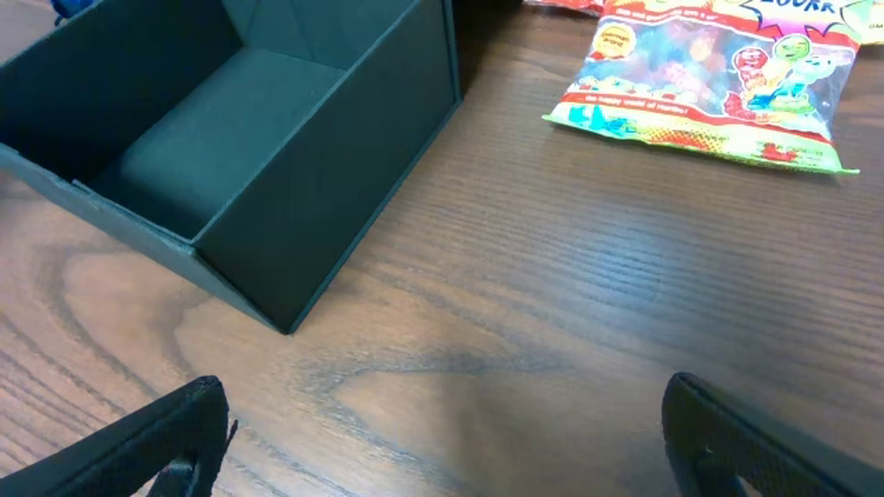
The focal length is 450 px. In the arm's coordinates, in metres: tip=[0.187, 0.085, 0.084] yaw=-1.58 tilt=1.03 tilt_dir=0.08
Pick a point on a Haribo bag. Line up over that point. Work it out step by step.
Haribo bag: at (713, 75)
Where the gripper would land: (474, 473)
Gap right in the image ≈ 0.140 m
Gap up in the image ≈ 0.192 m
Image right, in the arm's axes = (cos(yaw), sin(yaw)) = (cos(-1.58), sin(-1.58)) = (-0.009, -1.000)
Image up, in the arm's axes = (-sin(yaw), cos(yaw)) = (1.000, -0.009)
Move = gap right · image right + gap up · image up = 0.140 · (-0.009, -1.000) + 0.192 · (1.000, -0.009) = (0.191, -0.142) m
New position = tip + move = (0.187, 0.085) + (0.191, -0.142) = (0.378, -0.057) m
Distance to move = √(0.191² + (-0.142)²) = 0.238 m
Already lined up (within 0.02 m)? 0.238 ≥ 0.02, so no
